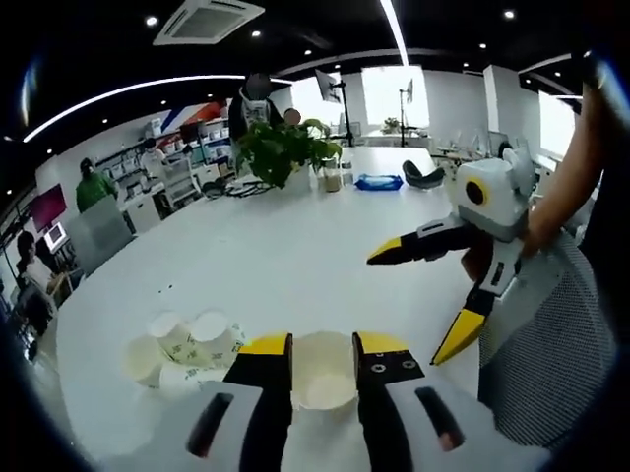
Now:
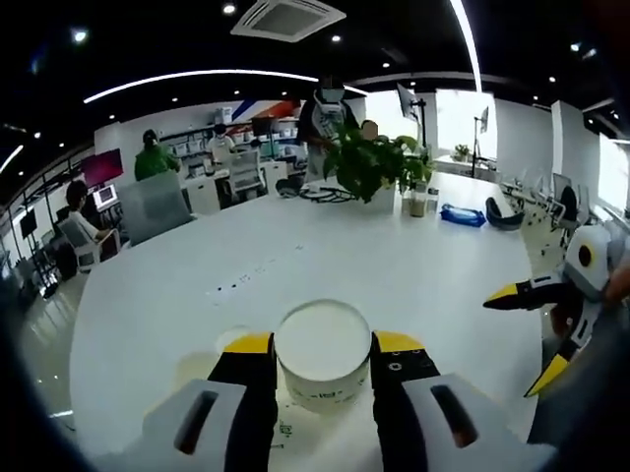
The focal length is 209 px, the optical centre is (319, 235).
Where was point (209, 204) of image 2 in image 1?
[150, 220]
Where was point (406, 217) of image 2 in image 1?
[322, 194]
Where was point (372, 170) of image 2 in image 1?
[281, 157]
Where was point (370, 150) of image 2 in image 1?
[275, 140]
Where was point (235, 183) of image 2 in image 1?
[172, 194]
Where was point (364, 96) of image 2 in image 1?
[290, 85]
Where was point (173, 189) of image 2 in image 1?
[114, 214]
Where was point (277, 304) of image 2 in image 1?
[205, 292]
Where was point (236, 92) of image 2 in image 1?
[163, 103]
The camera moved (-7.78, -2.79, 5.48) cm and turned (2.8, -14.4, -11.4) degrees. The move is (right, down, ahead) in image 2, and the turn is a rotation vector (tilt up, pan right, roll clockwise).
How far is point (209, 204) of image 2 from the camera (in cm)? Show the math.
In image 1: (150, 220)
Lens distortion: too large to triangulate
Depth by eye ≈ 240.2 cm
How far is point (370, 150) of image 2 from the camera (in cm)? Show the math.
In image 1: (275, 140)
Lens distortion: too large to triangulate
Depth by eye ≈ 61.1 cm
